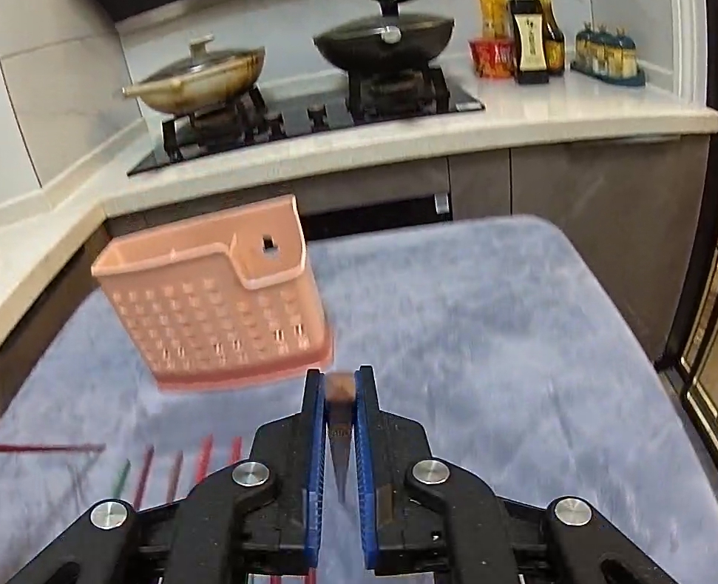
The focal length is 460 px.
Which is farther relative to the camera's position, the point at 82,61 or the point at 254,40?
the point at 254,40

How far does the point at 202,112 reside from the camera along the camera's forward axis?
3.342ft

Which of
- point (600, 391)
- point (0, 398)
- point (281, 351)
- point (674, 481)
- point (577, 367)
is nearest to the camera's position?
point (674, 481)

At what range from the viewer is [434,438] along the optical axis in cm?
32.9

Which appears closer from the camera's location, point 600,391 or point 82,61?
point 600,391

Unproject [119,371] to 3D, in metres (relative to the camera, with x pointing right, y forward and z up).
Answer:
(-0.267, 0.458, -0.092)

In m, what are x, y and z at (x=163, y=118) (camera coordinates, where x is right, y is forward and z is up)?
(-0.600, 1.251, 0.531)

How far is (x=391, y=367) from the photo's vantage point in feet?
1.313

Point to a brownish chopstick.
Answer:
(340, 440)

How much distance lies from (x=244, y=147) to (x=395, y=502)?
878mm

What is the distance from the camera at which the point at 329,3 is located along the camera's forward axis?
109.4cm

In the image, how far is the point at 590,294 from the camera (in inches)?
16.79

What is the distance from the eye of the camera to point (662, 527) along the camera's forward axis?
0.222 m

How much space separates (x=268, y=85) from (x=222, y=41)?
19.8cm

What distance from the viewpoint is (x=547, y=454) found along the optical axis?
296 millimetres

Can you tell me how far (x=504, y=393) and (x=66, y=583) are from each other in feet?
1.134

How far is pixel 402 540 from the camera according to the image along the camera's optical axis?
0.211 ft

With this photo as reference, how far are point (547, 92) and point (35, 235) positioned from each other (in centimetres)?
111.5
